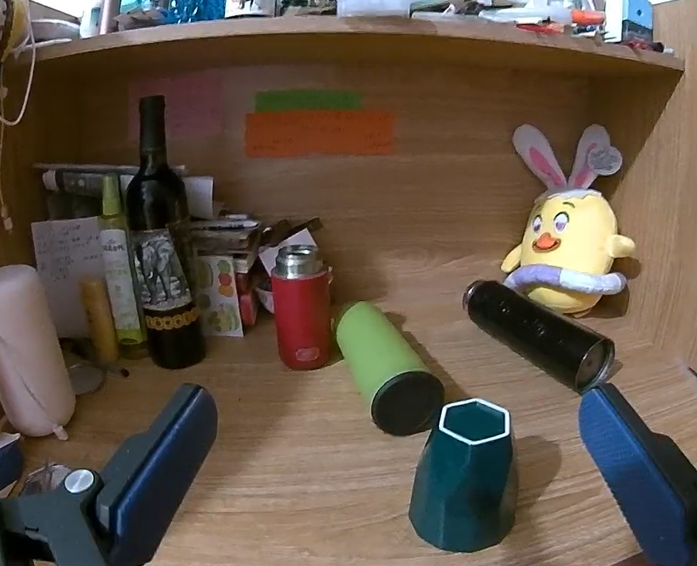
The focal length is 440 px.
lens-to-wooden desk near <292, 516> distance: 11 inches.
the wine bottle near <160, 244> depth value: 17 inches.
the green flask near <389, 369> distance to camera: 14 inches.
nearer to lens (the yellow plush chick near <570, 252> / the black flask near <538, 334>): The black flask.
the dark green faceted cup near <465, 479> depth: 9 inches.
direct distance the wine bottle near <160, 244>–the green flask near <389, 369>: 10 inches.
the red flask near <298, 309> depth: 18 inches.
nearer item, pixel <275, 112> vs pixel <366, 426>: Pixel <366, 426>.
